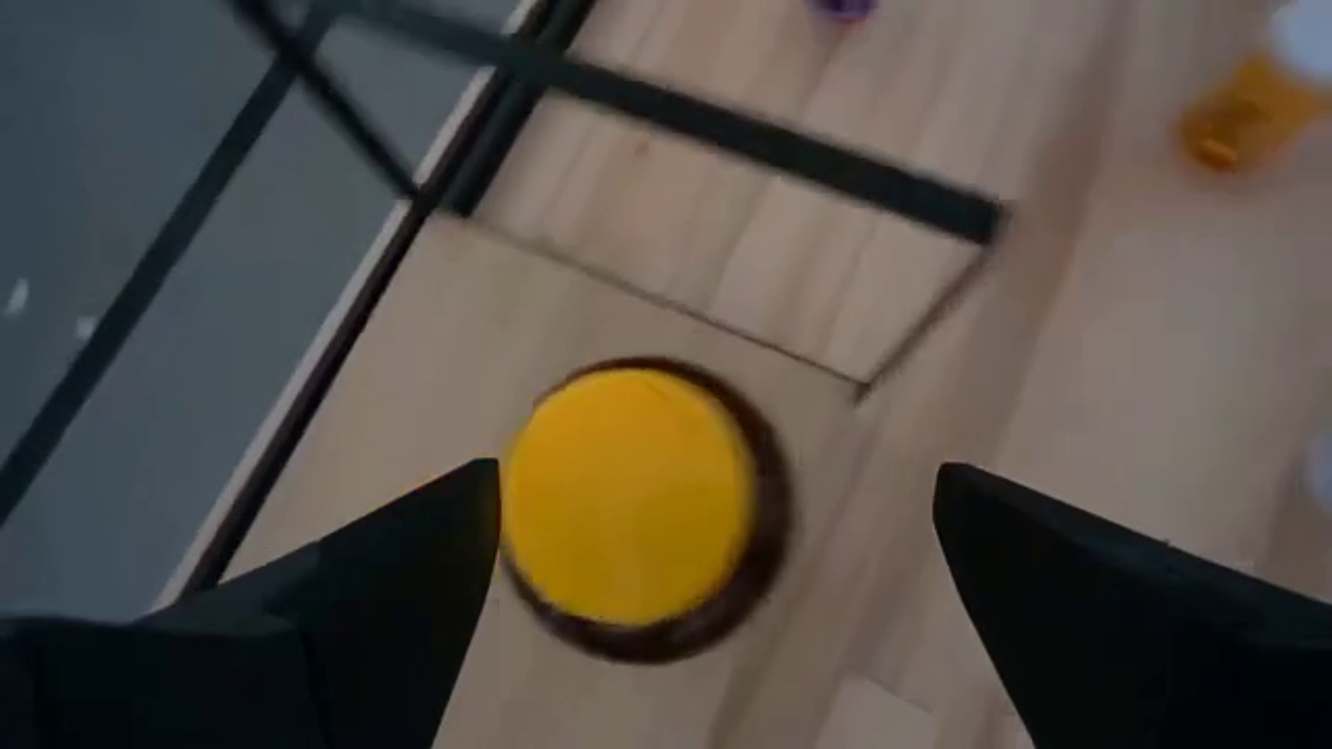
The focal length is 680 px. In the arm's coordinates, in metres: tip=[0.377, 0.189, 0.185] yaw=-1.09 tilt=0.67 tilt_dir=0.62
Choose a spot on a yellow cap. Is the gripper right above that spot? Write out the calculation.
Yellow cap: pixel (631, 500)
Going straight down, the gripper lands at: (734, 509)
Error right in the image ≈ -0.018 m
Error up in the image ≈ 0.002 m
Image right, in the arm's axes = (cos(yaw), sin(yaw)) = (cos(-1.09), sin(-1.09)) = (0.462, -0.887)
Image up, in the arm's axes = (-sin(yaw), cos(yaw)) = (0.887, 0.462)
Move = error right × image right + error up × image up = -0.018 × (0.462, -0.887) + 0.002 × (0.887, 0.462) = (-0.007, 0.017) m
Goal = tip + move = (0.377, 0.189) + (-0.007, 0.017) = (0.370, 0.206) m
Length of the move = √((-0.007)² + 0.017²) = 0.018 m
Lined up (within 0.02 m)? 0.018 < 0.02, so yes
